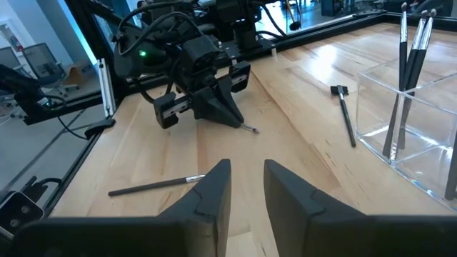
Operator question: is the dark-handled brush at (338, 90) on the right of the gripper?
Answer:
Yes
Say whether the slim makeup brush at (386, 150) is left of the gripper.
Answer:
No
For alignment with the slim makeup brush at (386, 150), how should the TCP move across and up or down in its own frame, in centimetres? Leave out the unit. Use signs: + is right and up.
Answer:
[15.4, -4.8]
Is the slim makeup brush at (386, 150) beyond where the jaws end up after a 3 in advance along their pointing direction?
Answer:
Yes
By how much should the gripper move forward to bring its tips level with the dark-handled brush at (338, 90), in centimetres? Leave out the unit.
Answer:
26.1
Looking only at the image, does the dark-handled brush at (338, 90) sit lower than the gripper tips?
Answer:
No
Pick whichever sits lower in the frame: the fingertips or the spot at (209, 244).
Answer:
The spot at (209, 244)
